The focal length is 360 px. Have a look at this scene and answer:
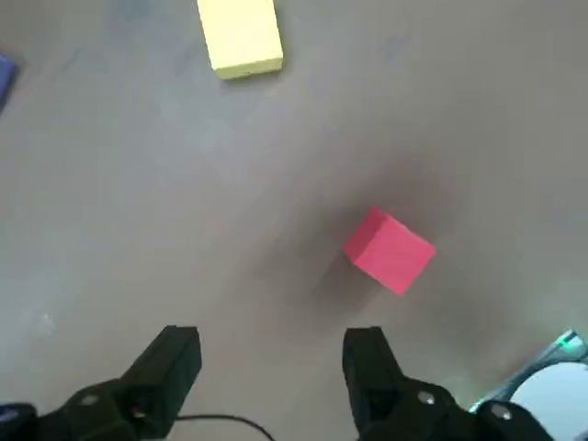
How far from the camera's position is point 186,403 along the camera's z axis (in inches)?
17.20

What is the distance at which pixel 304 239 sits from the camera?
1.308ft

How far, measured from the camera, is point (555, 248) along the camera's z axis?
423 mm

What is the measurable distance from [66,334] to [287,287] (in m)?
0.260

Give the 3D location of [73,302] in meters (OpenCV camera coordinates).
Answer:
(-0.253, 0.089, 0.398)

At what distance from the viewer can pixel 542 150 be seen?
0.393 m

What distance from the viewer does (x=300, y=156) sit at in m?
0.377

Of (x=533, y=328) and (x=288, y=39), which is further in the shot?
(x=533, y=328)

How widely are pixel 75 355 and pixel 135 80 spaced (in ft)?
1.045

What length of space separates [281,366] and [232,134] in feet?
0.914

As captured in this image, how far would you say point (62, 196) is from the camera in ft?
1.216

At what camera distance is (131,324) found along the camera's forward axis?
1.339ft

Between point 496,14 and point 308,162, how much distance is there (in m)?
0.242

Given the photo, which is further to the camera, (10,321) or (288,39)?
(10,321)

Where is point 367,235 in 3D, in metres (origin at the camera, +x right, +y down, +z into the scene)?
(0.071, 0.011, 0.356)

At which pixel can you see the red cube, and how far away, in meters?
[389, 250], 0.344 meters

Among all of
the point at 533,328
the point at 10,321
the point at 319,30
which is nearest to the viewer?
the point at 319,30

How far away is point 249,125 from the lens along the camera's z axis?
0.366 m
